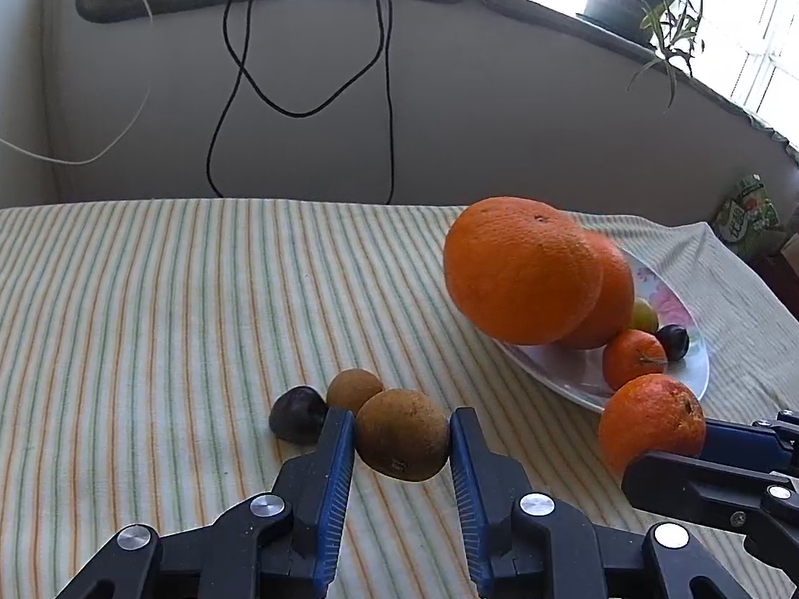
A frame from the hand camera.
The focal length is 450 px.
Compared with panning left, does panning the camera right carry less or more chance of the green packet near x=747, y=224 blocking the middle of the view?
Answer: More
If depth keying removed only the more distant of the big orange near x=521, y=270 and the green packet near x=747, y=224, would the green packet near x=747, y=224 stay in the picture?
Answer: No
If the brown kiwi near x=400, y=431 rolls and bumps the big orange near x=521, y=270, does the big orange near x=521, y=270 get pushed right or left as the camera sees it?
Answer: Right
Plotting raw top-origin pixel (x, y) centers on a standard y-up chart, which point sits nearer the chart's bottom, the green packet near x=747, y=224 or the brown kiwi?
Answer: The green packet
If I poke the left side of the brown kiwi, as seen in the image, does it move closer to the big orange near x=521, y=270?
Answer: Yes
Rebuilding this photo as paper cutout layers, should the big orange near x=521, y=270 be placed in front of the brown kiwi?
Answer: No
